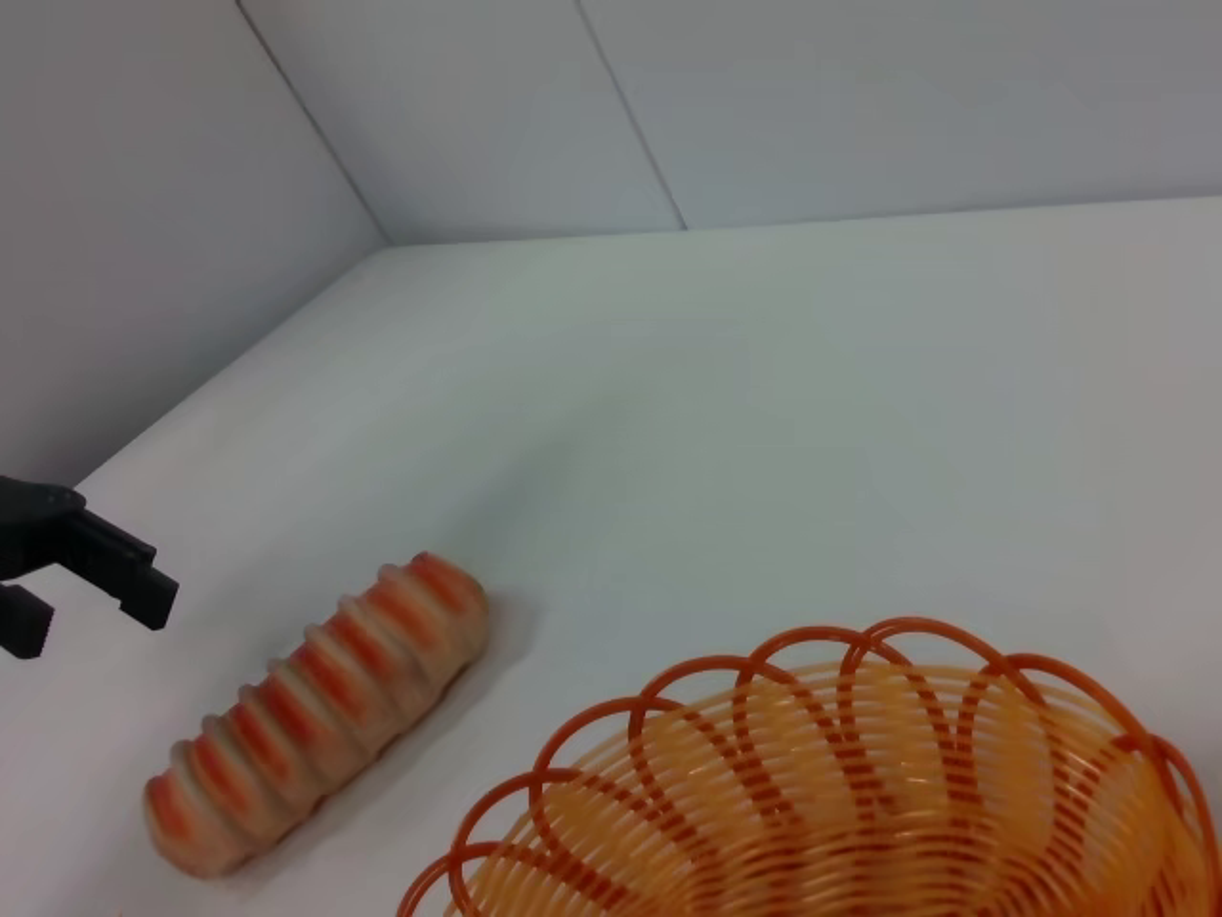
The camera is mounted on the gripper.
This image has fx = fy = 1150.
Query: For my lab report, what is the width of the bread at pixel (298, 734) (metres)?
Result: approximately 0.056 metres
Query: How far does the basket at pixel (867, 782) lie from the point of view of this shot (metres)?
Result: approximately 0.299 metres
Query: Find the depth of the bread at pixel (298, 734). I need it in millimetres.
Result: approximately 422 millimetres
